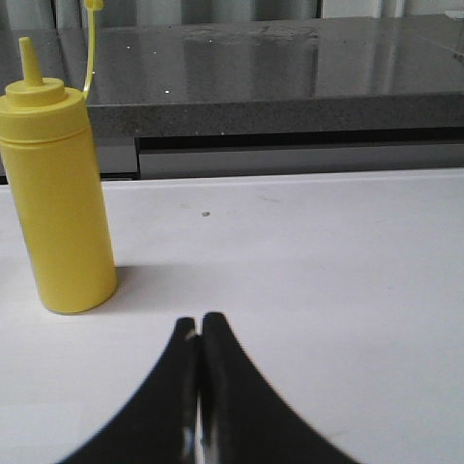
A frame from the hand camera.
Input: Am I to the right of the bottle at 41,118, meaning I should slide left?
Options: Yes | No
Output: Yes
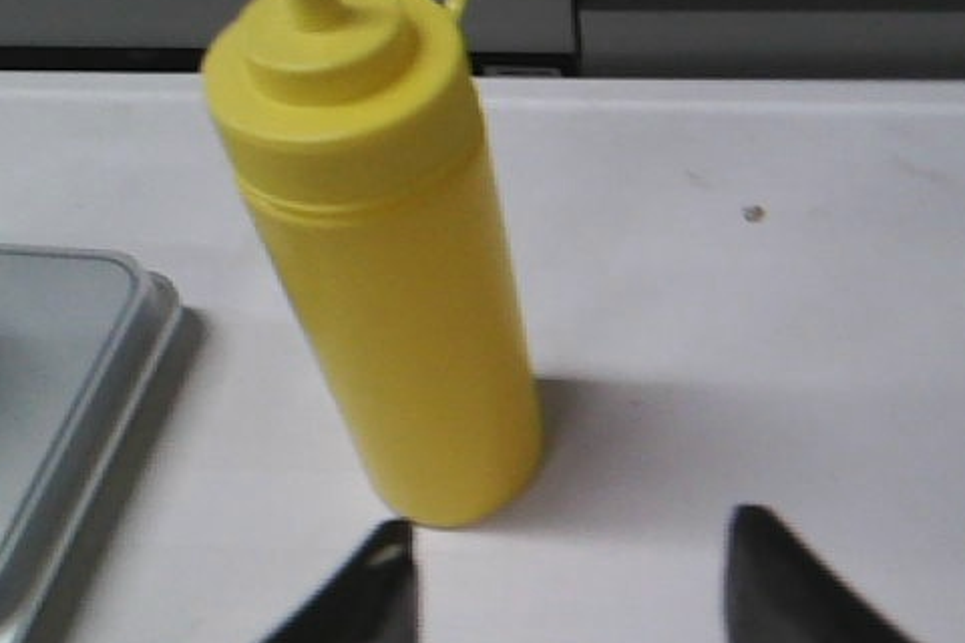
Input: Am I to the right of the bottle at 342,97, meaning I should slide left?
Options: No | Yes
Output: Yes
